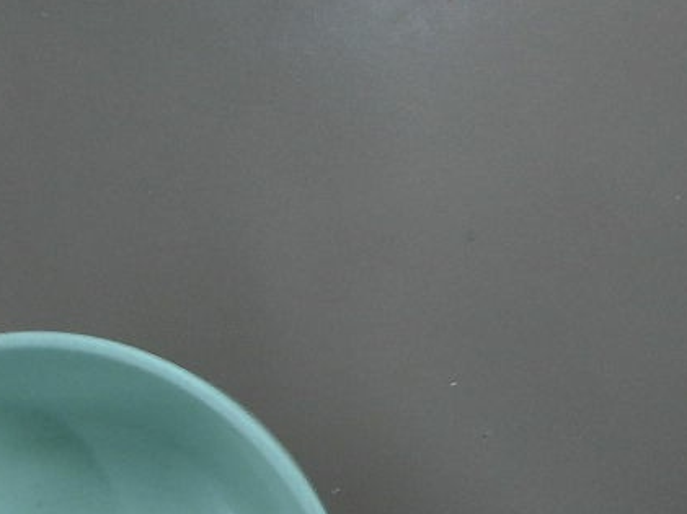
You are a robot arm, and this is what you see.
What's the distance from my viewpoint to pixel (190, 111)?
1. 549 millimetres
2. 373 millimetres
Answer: 2
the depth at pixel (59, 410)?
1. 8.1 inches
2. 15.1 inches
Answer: 1
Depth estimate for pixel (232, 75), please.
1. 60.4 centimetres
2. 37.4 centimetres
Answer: 2
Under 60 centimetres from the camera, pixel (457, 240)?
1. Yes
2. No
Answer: 1
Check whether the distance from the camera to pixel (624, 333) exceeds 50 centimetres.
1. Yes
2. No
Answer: 2
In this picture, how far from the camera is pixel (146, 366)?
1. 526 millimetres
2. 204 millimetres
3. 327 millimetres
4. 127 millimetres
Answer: 2
